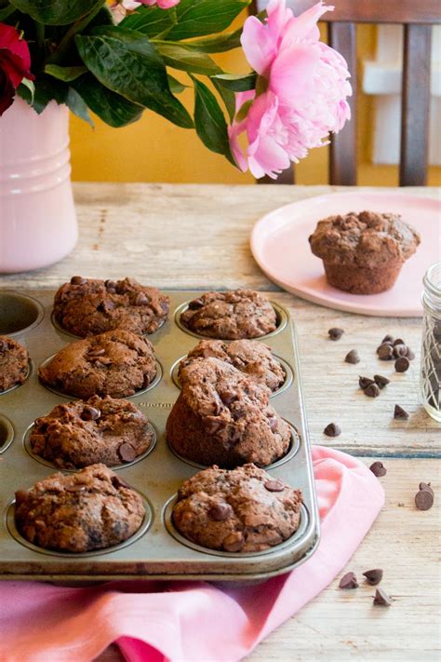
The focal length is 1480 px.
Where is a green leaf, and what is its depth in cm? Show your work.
Location: (131, 70)
Opposite edges: (77, 34), (193, 125)
Size in the image = sqrt((193 - 77)**2 + (125 - 34)**2) = 147 px
Actual size ~ 10.7 cm
Depth = focal length * actual size / size in the image = 1480 * 10.7 / 147 = 107.7 cm
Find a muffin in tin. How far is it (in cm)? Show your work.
Location: (236, 509)
Opposite edges: (173, 508), (299, 511)
Size in the image = sqrt((299 - 173)**2 + (511 - 508)**2) = 126 px
Actual size ~ 7.4 cm
Depth = focal length * actual size / size in the image = 1480 * 7.4 / 126 = 86.9 cm
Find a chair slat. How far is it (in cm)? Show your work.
Location: (349, 131)
Opposite edges: (343, 185), (345, 23)
Size in the image = sqrt((345 - 343)**2 + (185 - 23)**2) = 162 px
Actual size ~ 17.4 cm
Depth = focal length * actual size / size in the image = 1480 * 17.4 / 162 = 159.0 cm
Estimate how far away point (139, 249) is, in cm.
134.3
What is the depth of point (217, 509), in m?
0.867
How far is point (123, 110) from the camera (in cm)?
114.6
